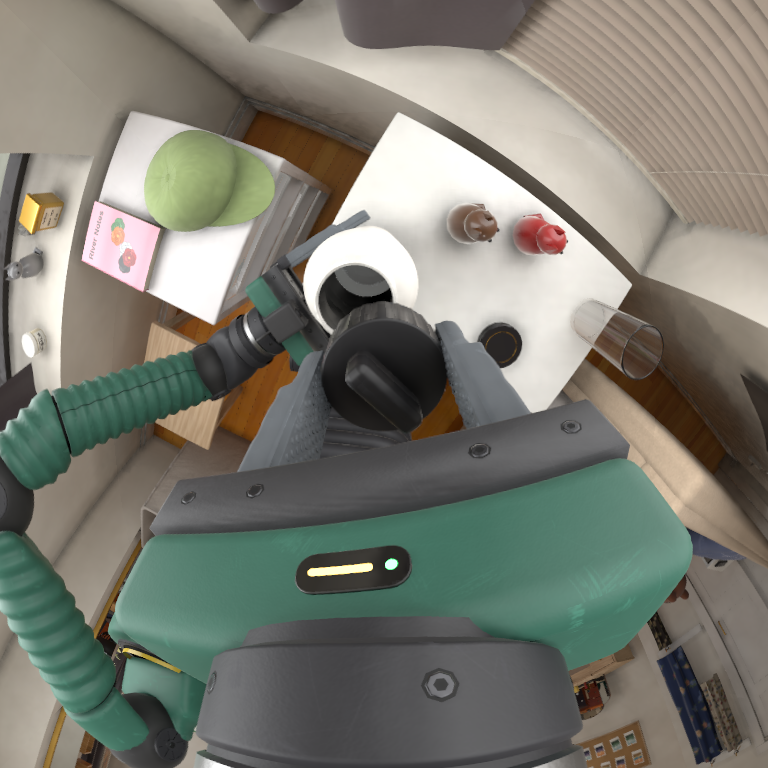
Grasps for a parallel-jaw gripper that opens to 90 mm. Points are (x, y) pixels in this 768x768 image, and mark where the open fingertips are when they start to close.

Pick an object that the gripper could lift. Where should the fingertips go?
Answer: [[547, 261], [552, 216]]

